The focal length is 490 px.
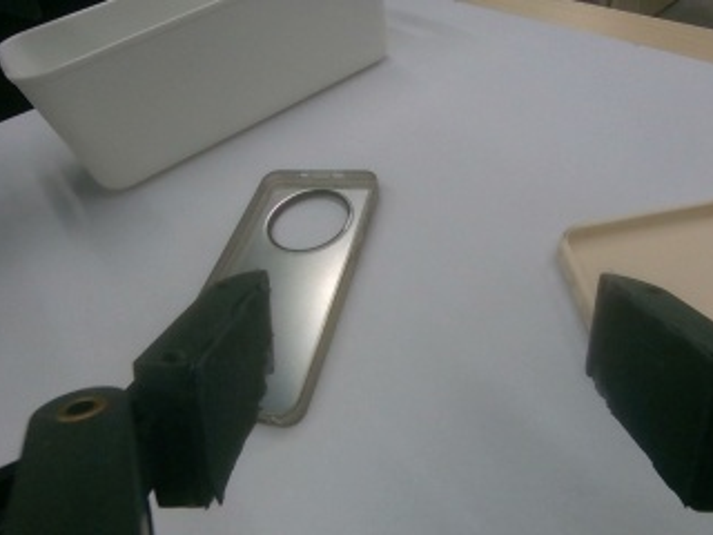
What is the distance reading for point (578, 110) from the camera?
31.9 centimetres

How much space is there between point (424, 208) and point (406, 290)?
63 mm

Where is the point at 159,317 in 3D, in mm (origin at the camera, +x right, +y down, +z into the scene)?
(-108, 28, 273)

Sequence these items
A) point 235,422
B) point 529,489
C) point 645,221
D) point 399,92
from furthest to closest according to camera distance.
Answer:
point 399,92 → point 645,221 → point 529,489 → point 235,422

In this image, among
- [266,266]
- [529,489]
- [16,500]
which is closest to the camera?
[16,500]

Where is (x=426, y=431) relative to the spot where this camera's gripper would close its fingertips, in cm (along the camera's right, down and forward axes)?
(1.3, 6.1, 8.6)

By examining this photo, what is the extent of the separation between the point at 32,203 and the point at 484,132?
33.9 cm

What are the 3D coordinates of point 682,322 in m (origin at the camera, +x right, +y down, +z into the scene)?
(0.053, 0.009, 0.075)

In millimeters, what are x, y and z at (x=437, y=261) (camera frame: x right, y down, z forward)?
(44, -3, 257)

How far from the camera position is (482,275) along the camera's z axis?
24.5 centimetres

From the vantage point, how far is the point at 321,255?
27.9 centimetres

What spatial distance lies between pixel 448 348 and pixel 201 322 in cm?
15.9

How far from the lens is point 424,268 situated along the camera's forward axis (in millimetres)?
256

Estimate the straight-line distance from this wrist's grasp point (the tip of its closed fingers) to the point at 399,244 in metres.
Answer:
0.162

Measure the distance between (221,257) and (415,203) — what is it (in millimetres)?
120

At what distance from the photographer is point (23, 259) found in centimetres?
33.6

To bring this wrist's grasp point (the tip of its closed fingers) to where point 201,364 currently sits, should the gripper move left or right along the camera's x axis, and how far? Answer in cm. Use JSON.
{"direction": "left", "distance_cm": 3.8}

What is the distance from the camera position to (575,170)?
280 mm

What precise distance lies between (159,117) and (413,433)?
0.274 m

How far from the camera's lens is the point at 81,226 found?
34.8 centimetres

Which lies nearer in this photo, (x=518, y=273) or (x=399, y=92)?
(x=518, y=273)

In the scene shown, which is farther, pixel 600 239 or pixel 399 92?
pixel 399 92

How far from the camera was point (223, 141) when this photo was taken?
1.261ft

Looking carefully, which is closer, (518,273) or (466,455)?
(466,455)

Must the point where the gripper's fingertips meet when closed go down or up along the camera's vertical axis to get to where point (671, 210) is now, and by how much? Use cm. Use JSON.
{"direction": "up", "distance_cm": 3.5}

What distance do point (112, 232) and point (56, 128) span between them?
7.4 cm

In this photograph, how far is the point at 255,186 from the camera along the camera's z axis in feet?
1.109
